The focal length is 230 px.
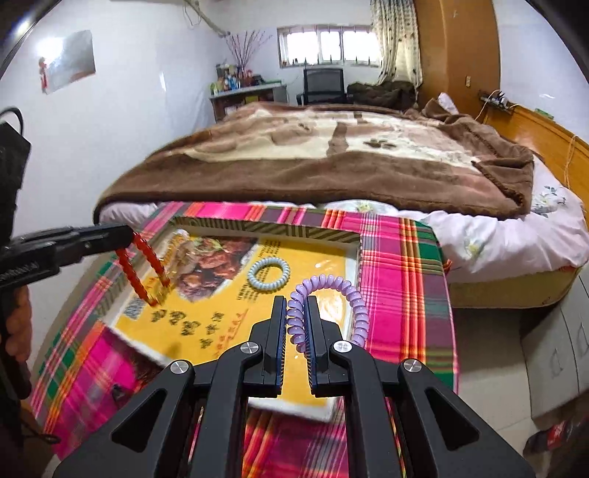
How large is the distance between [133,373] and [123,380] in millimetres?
21

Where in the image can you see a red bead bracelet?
[141,270]

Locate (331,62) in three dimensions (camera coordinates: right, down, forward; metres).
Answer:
(0.428, -2.024, 1.854)

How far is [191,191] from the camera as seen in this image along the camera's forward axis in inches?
22.29

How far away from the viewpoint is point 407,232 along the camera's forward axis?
334 mm

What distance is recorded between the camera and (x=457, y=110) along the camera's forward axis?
3.797 ft

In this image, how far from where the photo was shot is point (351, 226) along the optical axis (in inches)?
14.08

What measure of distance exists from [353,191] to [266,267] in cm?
32.0

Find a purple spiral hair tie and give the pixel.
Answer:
[331,290]

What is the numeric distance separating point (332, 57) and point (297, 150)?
2090mm

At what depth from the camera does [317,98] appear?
2025mm

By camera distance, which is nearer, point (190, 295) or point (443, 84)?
point (190, 295)

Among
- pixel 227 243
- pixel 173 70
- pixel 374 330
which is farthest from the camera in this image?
pixel 173 70

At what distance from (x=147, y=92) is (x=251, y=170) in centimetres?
147.7

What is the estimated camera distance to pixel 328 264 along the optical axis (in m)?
0.30

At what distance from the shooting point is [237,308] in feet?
0.84

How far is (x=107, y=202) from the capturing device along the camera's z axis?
0.57m

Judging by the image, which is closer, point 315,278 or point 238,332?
point 315,278

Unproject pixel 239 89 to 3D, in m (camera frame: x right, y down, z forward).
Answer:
(-0.564, -1.661, 1.920)
